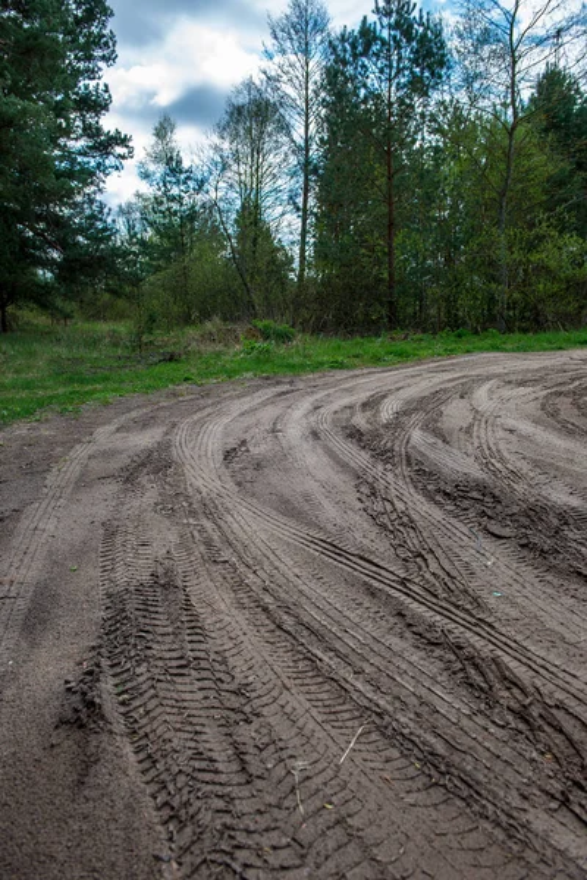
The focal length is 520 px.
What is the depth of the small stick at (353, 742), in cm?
174.1
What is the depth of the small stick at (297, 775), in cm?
165.1
